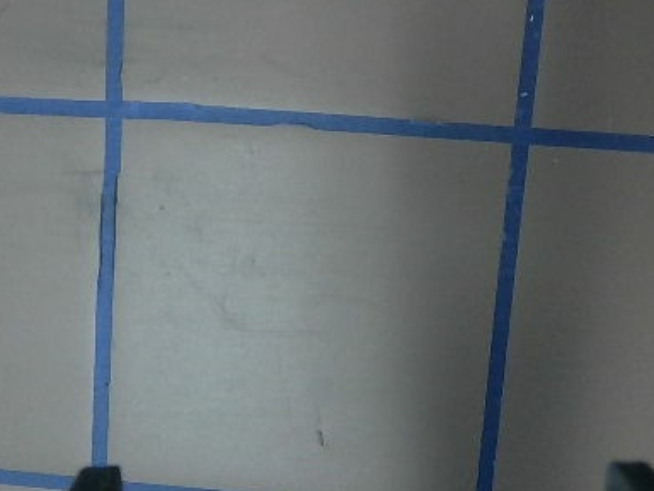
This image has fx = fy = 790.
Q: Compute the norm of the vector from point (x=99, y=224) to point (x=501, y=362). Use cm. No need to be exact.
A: 26
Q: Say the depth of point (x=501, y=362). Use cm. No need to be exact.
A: 49
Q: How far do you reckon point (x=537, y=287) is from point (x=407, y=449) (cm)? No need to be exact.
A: 13
